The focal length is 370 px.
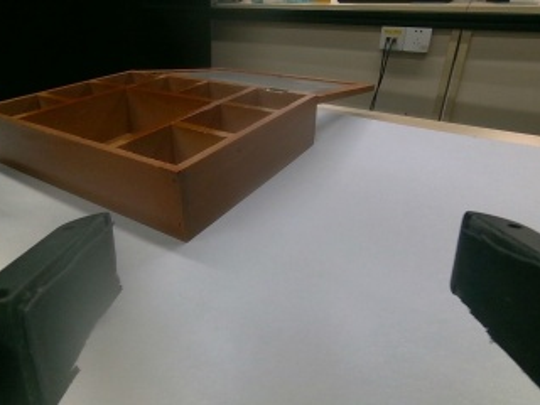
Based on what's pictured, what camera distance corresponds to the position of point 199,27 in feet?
4.48

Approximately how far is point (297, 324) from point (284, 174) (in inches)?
6.32

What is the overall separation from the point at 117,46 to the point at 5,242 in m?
1.03

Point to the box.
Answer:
[147, 127]

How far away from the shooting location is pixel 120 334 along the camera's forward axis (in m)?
0.17

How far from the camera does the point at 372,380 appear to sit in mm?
152

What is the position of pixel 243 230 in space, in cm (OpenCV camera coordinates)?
(-1.8, 1.8, 24.4)

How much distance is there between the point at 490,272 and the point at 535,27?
1440 millimetres

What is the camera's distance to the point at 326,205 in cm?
27.2

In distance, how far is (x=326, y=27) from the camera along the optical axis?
58.76 inches

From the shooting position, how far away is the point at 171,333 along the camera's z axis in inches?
6.72

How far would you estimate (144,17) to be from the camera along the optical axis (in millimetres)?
1136

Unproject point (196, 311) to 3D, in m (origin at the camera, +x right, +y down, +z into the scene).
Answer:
(-0.037, 0.055, 0.182)

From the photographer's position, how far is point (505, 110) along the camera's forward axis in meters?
1.30

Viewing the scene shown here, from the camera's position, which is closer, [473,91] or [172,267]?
[172,267]

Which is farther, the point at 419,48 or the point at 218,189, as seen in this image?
the point at 419,48

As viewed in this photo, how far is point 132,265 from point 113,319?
4.1 cm

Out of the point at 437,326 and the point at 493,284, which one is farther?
the point at 437,326
